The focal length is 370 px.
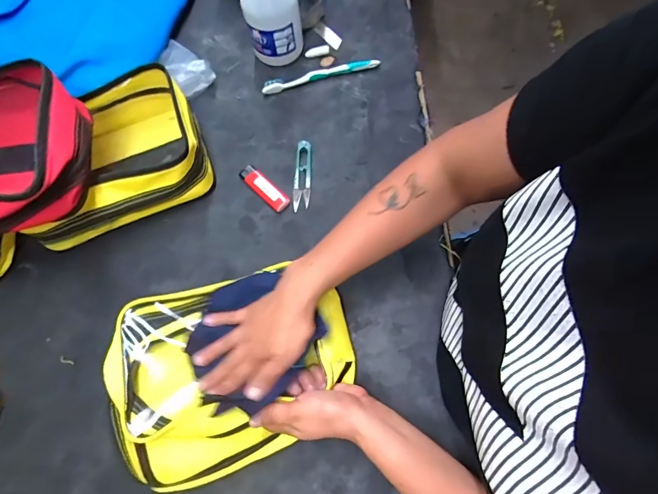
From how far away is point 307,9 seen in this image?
566 millimetres

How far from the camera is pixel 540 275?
220 millimetres

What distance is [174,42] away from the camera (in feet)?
1.94

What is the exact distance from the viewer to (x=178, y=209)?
49.3cm

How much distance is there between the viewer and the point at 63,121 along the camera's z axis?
1.268 feet

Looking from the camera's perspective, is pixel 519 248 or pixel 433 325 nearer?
pixel 519 248

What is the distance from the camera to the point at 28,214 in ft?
1.24

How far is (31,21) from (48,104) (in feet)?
1.17

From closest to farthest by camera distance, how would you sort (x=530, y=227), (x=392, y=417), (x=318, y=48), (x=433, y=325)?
(x=530, y=227)
(x=392, y=417)
(x=433, y=325)
(x=318, y=48)

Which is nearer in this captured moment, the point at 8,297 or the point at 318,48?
the point at 8,297

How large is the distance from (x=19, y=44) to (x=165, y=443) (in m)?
0.64

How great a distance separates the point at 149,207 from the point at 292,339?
0.873 ft

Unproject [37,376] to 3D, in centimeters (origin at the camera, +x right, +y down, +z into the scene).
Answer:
(-34.9, 15.5, 43.9)

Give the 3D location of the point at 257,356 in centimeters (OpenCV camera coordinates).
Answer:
(-7.5, 11.3, 38.3)

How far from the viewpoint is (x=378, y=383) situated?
42.1 cm

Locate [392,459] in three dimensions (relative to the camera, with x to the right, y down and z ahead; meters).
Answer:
(0.057, 0.188, 0.326)

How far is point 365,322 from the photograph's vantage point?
44.4 centimetres

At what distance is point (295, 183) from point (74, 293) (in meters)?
0.32

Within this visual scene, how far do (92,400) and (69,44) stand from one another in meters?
0.57

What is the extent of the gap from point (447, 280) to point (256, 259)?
9.47 inches

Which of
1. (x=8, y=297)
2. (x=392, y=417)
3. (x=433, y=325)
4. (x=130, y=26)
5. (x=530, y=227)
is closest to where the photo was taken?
(x=530, y=227)

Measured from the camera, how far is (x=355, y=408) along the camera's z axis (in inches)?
13.54

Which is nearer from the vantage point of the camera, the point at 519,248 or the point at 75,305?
the point at 519,248
